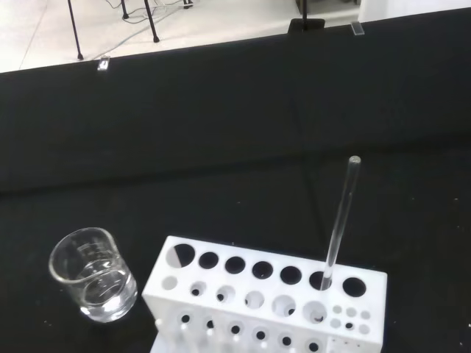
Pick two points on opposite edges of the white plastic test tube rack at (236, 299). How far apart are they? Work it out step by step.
Actual span ≈ 23.0 cm
Edges: (143, 294), (385, 294)
Span in the image = 385 - 143 = 242 px
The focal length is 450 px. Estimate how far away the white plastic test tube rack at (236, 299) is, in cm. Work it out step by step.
Distance from the camera = focal length * actual span / span in the image = 450 * 23.0 / 242 = 42.8 cm
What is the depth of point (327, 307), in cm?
41.3
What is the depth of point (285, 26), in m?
2.30
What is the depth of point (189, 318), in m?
0.51
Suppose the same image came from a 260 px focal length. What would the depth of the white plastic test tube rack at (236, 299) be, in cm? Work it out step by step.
Distance from the camera = focal length * actual span / span in the image = 260 * 23.0 / 242 = 24.7 cm
